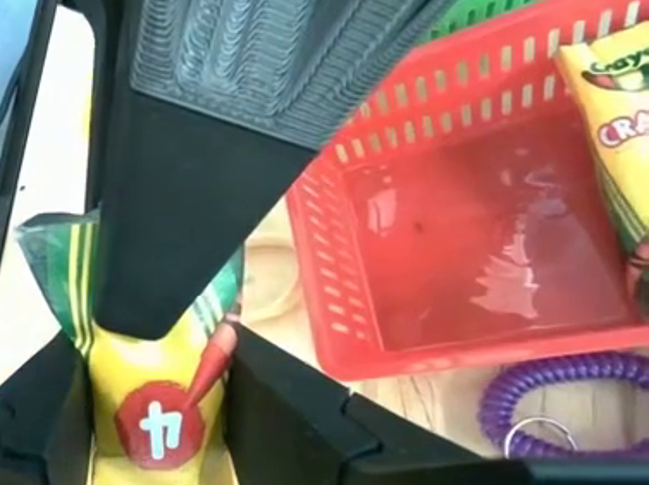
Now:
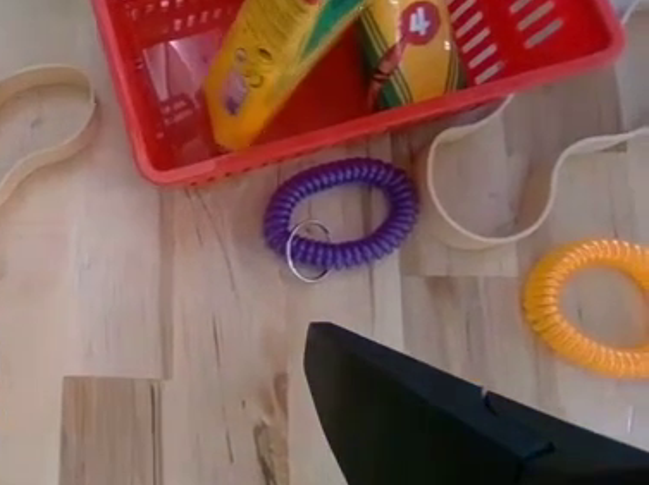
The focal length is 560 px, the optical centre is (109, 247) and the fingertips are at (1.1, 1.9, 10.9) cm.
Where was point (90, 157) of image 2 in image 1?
[297, 317]
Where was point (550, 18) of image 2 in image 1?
out of view
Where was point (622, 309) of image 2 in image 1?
out of view
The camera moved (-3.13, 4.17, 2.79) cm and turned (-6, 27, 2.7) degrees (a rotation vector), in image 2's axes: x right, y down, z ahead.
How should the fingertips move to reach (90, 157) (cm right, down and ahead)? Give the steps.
Same point in image 1: (297, 317)
Lens distortion: small
With the camera's turn undone = (297, 317) rotated by (6, -27, -2.7) degrees = (27, 253)
Parallax in y = 253 - 157 = 96 px
Pixels from centre = 253 - 247 = 6 px
Depth = (focal length · move down - pixels from centre · move ahead) / parallax = (560 · 4.17 - 6 · 2.79) / 96 = (2335.2 - 16.74) / 96 = 2318.46 / 96 = 24.2 cm
Right of the camera = (x - centre x) · depth / focal length = (90 - 109) · 24.2 / 560 = -0.8 cm
Down from the camera = (y - centre y) · depth / focal length = (157 - 247) · 24.2 / 560 = -3.9 cm
From the fingertips = (right, down, depth) - fingertips = (-0.8, -3.9, 24.2) - (1.1, 1.9, 10.9) = (-1.9, -5.8, 13.3) cm
Between the fingers? no
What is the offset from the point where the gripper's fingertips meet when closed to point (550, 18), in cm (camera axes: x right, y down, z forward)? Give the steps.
Same point in image 1: out of view, so can't triangulate
Depth ≈ 18.3 cm
Right of the camera ≈ 14.6 cm
Down from the camera ≈ -7.6 cm
From the fingertips = (right, down, depth) - fingertips = (14.6, -7.6, 18.3) - (1.1, 1.9, 10.9) = (13.5, -9.5, 7.4) cm
Between the fingers? no
